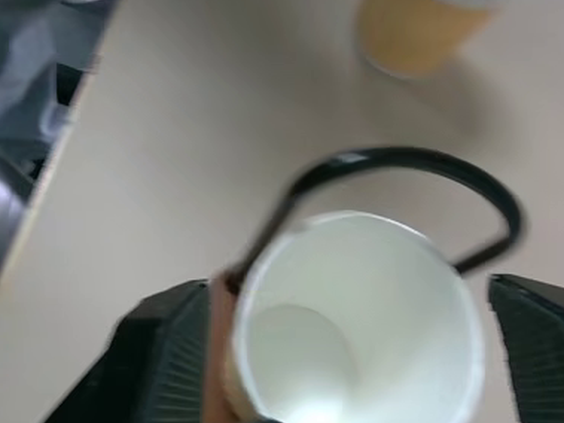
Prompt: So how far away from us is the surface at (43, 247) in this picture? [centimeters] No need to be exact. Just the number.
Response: 24

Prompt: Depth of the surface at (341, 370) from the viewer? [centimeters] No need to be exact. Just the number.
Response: 25

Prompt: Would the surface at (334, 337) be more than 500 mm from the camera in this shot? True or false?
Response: False

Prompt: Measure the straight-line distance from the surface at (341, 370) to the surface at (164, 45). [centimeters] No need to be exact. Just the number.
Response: 18

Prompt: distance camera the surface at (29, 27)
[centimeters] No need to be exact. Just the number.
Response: 76

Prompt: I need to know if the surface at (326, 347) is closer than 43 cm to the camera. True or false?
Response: True

